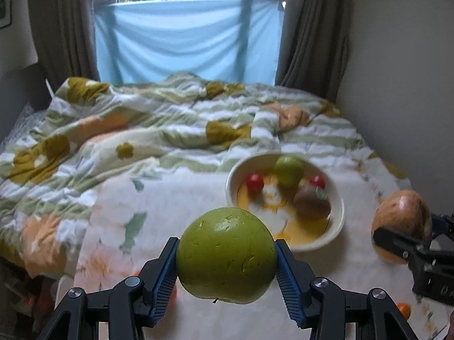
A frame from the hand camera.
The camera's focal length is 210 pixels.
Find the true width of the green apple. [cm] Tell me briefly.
5 cm wide.
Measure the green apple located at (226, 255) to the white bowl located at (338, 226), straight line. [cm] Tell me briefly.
It's about 25 cm.
